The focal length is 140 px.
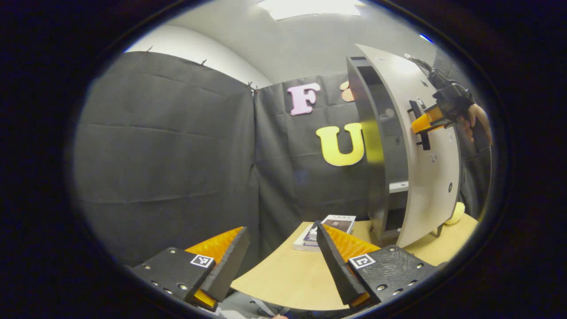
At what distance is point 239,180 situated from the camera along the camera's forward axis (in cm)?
100.3

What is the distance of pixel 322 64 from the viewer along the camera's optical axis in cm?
206.3

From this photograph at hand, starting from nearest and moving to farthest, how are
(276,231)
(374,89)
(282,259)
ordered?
1. (282,259)
2. (374,89)
3. (276,231)

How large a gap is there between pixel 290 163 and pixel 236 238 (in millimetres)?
1008

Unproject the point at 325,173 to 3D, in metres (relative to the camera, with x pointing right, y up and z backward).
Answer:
(0.317, -0.105, -1.006)

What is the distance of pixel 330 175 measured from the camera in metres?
0.988

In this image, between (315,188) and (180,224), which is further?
(315,188)

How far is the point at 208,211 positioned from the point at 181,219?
0.621 feet

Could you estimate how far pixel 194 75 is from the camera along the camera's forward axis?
2.384 feet

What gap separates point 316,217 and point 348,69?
1.169m

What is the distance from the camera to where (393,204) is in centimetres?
58.5

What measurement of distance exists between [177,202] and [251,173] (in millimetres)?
654

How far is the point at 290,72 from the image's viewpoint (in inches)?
94.23

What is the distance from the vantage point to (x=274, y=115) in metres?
1.219

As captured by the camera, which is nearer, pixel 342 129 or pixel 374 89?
pixel 374 89

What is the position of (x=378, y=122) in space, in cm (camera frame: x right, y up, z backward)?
(35.2, 16.1, -41.1)

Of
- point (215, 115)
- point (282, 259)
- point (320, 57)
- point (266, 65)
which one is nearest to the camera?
point (282, 259)

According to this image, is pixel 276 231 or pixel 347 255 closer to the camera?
pixel 347 255

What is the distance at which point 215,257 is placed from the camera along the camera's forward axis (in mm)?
77

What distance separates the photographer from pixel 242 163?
3.481 feet

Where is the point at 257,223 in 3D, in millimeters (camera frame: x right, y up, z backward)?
(-205, -582, -1034)

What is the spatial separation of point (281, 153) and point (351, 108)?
2.369ft

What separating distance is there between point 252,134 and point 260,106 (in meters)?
0.331
